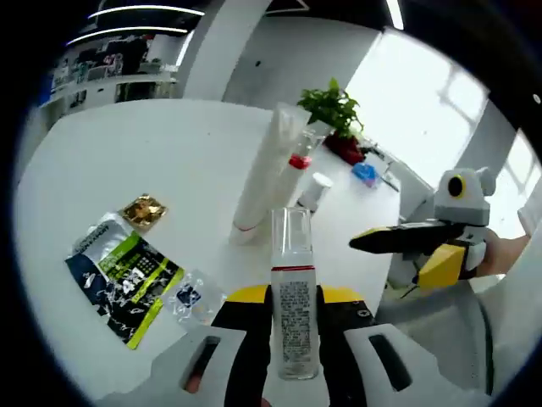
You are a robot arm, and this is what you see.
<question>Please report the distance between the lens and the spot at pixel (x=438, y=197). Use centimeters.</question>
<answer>About 16.5cm from the camera.</answer>
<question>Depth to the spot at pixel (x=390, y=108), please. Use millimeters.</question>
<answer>Roughly 1671mm from the viewpoint.</answer>
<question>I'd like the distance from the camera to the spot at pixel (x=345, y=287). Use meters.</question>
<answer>0.262m.</answer>
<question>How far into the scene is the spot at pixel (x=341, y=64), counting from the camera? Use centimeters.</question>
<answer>Maybe 174.1cm.</answer>
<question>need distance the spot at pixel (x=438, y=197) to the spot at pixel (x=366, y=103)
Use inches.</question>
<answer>Just about 88.3in.</answer>
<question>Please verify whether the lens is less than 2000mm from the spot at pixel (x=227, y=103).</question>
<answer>yes</answer>
